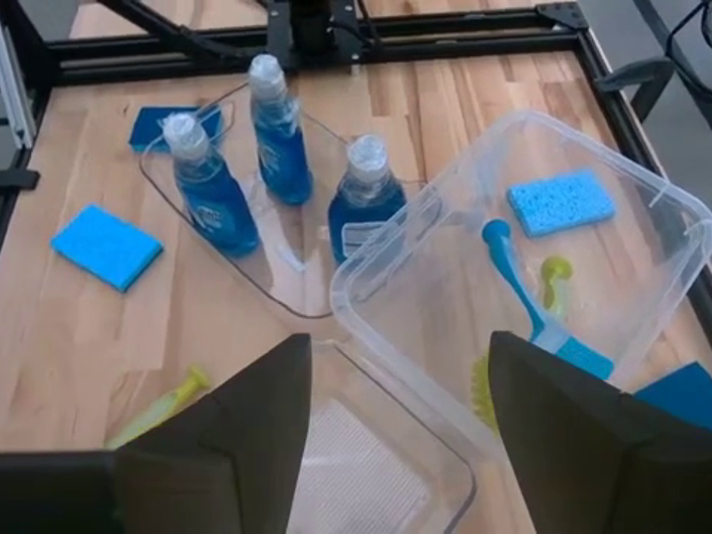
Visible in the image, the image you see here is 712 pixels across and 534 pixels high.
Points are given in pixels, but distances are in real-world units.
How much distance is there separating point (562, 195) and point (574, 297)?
121 millimetres

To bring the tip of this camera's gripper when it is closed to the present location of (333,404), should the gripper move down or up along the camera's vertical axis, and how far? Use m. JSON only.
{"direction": "down", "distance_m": 0.106}

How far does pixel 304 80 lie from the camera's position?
2.140 ft

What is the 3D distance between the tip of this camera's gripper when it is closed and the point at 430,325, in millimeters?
373

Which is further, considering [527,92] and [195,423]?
[527,92]

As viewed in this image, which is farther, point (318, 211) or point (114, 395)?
point (318, 211)

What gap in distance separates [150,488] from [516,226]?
1.748 ft

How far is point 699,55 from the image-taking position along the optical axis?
189.5 centimetres

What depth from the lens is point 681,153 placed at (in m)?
1.67

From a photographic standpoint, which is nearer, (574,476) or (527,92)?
(574,476)

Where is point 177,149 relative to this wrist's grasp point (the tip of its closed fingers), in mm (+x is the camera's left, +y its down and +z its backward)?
(155, -114, -280)

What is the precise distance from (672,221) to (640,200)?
0.03m

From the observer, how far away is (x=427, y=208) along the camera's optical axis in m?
0.38

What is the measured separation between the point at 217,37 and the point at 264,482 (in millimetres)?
721

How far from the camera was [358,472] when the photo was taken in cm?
40.9

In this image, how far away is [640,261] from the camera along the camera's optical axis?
0.51 metres

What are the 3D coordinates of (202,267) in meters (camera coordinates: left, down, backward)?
(0.163, 0.001, -0.513)

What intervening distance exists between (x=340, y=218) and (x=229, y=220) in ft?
0.38

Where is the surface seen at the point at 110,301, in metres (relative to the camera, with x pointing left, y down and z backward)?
(0.252, 0.036, -0.495)

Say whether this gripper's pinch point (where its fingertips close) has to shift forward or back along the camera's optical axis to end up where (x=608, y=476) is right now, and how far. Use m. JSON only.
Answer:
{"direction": "back", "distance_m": 0.045}

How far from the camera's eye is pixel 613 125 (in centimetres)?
59.4

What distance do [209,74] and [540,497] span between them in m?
0.69

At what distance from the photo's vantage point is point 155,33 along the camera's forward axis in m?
0.60

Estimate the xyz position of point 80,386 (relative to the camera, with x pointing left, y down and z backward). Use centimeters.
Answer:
(25.9, 11.2, -45.1)

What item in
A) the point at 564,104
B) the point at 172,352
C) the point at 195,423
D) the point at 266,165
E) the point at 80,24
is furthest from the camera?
the point at 80,24

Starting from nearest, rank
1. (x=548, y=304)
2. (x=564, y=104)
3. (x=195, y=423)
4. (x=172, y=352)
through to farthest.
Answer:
1. (x=195, y=423)
2. (x=548, y=304)
3. (x=172, y=352)
4. (x=564, y=104)

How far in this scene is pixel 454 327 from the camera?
1.553ft
